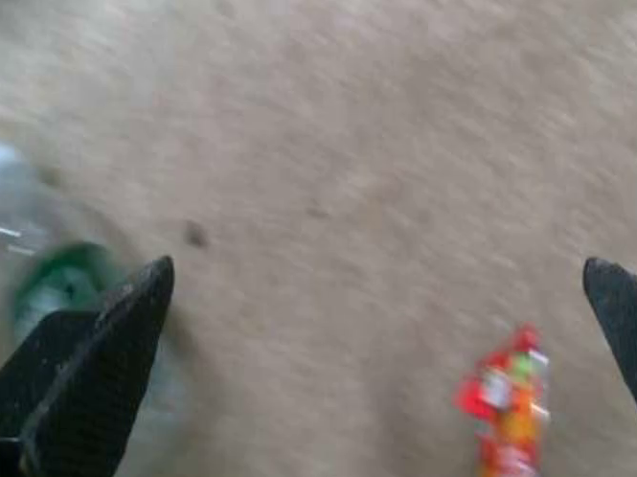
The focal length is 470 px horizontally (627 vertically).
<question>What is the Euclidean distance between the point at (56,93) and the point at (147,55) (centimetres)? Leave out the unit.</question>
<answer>6.6</answer>
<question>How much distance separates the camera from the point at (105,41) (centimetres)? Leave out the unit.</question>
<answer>32.7</answer>
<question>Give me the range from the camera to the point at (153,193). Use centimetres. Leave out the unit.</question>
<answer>29.3</answer>
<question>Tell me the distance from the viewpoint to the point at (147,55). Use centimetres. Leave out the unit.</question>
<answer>31.9</answer>
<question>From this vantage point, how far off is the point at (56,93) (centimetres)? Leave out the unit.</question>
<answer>32.5</answer>
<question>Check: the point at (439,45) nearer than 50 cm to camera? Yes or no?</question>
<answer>Yes.</answer>
